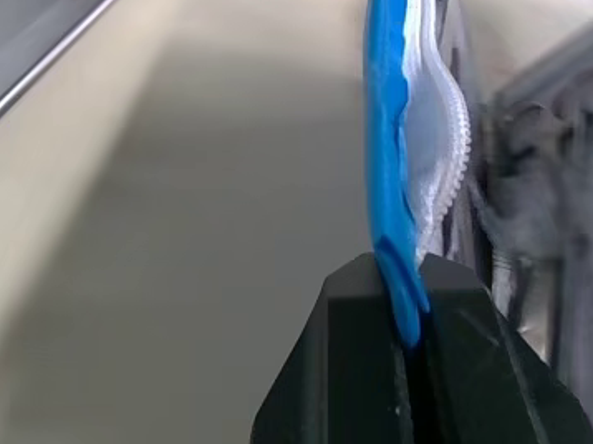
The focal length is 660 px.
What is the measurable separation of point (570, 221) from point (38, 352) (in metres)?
0.13

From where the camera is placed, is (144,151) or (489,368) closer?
(489,368)

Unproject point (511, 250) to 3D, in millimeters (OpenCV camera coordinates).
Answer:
(53, 7, 158)

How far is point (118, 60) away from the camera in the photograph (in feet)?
0.69

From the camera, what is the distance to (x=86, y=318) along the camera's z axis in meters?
0.14

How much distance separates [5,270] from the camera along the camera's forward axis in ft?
0.46

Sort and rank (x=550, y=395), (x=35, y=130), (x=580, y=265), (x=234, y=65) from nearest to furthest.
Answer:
1. (x=550, y=395)
2. (x=580, y=265)
3. (x=35, y=130)
4. (x=234, y=65)

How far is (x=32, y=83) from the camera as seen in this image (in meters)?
0.18

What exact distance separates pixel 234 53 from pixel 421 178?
0.16 meters

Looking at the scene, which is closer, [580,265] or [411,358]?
[411,358]

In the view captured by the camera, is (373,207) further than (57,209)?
No

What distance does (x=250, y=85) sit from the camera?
8.56 inches

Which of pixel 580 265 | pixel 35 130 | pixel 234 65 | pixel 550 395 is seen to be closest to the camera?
pixel 550 395

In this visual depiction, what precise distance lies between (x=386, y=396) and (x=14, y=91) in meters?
0.14

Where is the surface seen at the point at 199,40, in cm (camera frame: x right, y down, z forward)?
(-3.4, -6.5, 23.4)

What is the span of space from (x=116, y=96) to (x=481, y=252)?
0.380ft

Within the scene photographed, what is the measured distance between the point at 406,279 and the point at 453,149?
0.03 m

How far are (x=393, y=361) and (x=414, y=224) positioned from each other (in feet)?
0.06

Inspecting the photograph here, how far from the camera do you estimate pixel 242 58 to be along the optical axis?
9.06 inches

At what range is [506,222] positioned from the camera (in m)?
0.17

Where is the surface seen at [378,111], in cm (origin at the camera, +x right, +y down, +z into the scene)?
(1.1, -1.5, 9.0)

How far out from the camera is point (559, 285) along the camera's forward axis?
145 mm

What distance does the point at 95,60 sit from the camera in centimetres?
20.8
